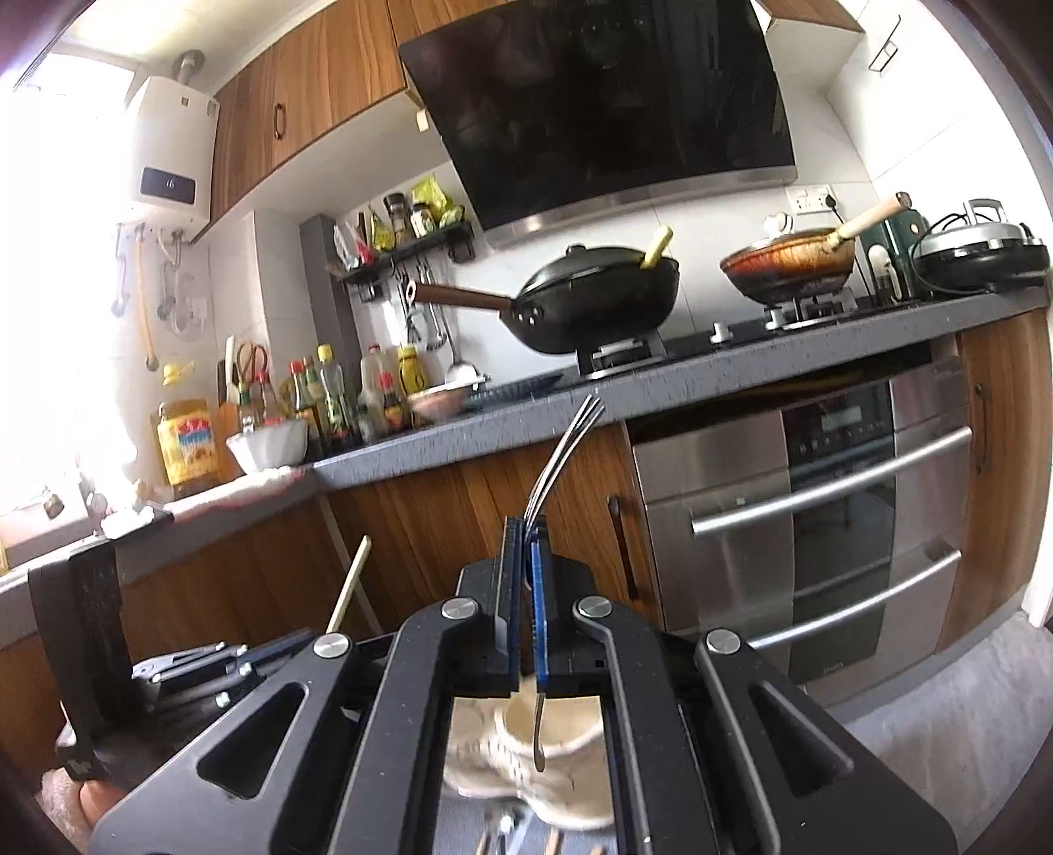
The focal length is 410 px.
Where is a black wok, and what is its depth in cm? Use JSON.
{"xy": [592, 296], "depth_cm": 61.1}
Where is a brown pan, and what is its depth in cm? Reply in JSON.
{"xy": [791, 263], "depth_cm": 55.9}
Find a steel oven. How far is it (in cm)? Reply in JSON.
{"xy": [821, 512], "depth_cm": 43.2}
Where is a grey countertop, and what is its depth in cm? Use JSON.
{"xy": [724, 369], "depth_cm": 41.3}
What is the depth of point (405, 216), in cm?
95.7
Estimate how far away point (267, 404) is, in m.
0.85
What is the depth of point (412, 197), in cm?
95.2
